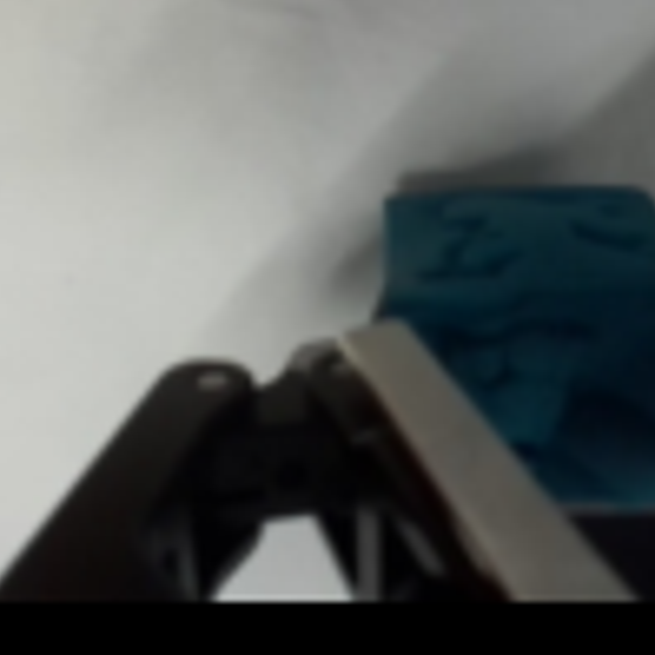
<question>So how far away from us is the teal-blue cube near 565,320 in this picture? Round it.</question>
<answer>12 centimetres</answer>
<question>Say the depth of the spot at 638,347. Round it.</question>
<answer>12 centimetres</answer>
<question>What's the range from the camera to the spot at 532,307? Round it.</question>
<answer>12 centimetres</answer>
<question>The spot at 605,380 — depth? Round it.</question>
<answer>13 centimetres</answer>
